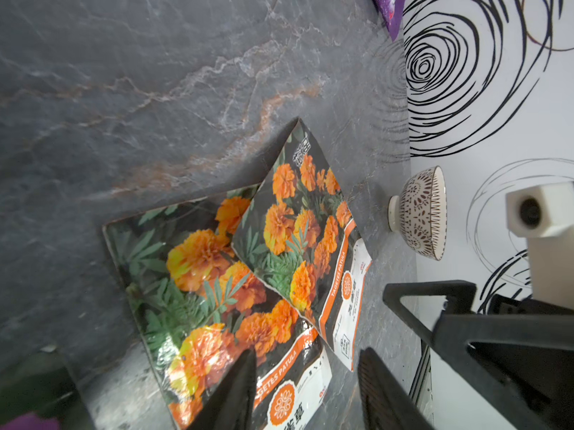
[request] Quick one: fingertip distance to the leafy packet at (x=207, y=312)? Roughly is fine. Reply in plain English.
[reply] The leafy packet at (x=207, y=312) is located 56 millimetres from the end effector's fingertips.
